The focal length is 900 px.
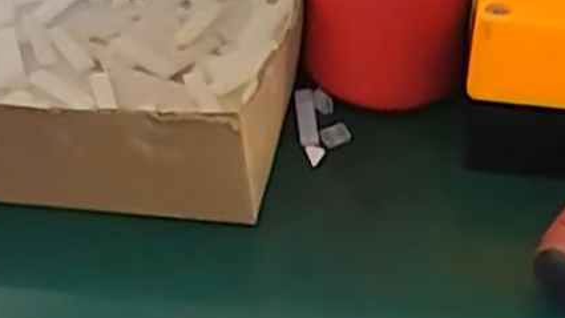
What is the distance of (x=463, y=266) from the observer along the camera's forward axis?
29.3 centimetres

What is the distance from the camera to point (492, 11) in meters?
0.277

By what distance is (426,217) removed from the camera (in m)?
0.306

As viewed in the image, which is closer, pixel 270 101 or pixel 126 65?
pixel 270 101

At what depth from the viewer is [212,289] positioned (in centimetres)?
28.9

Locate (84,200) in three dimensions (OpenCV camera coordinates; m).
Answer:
(-0.064, 0.014, 0.305)

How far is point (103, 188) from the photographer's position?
0.978ft

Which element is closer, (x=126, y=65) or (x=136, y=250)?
(x=136, y=250)

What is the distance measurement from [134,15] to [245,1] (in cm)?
4.7

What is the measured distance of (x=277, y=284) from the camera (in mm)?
289

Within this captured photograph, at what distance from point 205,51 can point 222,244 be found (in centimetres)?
10.4

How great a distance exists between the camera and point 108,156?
0.934ft

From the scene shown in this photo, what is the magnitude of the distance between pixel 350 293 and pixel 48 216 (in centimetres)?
10.4

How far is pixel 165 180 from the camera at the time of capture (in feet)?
0.948

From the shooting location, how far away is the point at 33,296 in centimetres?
29.5

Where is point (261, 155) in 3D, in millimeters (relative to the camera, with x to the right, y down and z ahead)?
(-7, -1, 293)

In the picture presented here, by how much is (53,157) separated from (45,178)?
0.043 ft

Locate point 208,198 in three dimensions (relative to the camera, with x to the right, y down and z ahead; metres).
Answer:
(-0.023, 0.013, 0.292)

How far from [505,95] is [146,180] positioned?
0.119m

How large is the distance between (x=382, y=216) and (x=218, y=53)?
104 millimetres
